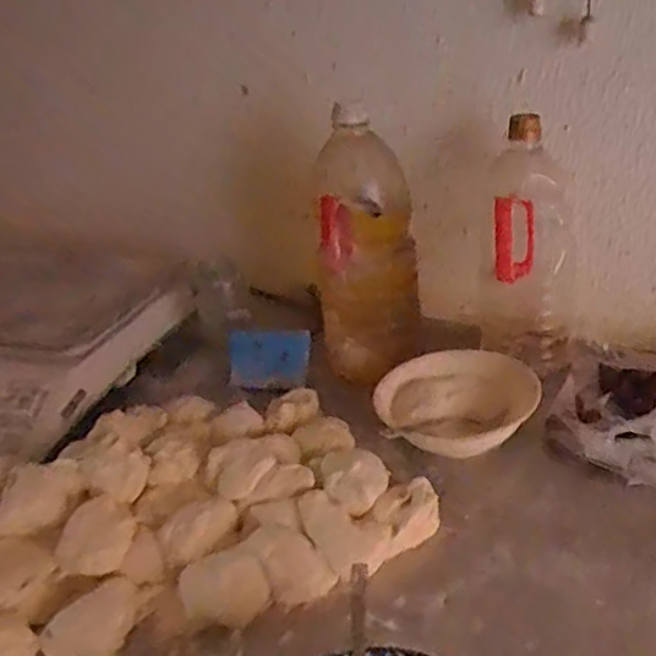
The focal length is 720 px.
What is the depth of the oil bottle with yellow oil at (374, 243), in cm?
81.9
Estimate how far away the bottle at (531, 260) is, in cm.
82.8
